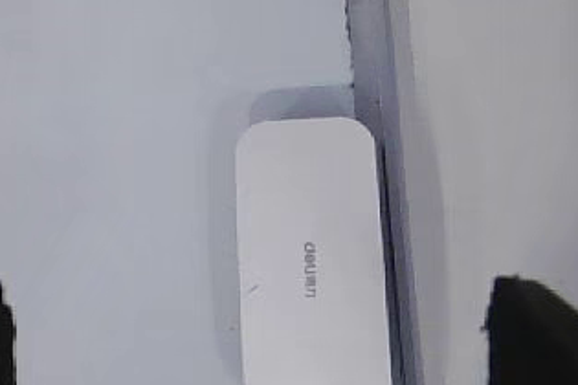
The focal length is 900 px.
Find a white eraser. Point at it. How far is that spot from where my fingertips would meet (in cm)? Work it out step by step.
Where the fingertips would meet: at (247, 338), depth ≈ 12.1 cm
White eraser: at (314, 325), depth ≈ 38.5 cm
Forward = object depth − fingertip depth = 38.5 − 12.1 = 26.4 cm
Right of the fingertips ≈ 2.6 cm
Down from the fingertips ≈ 5.0 cm
Total distance = √(forward² + right² + down²) = √(26.4² + 2.6² + 5.0²) = 27.0 cm
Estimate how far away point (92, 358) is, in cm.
42.0
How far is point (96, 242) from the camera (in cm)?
43.2
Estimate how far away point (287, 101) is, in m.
0.44
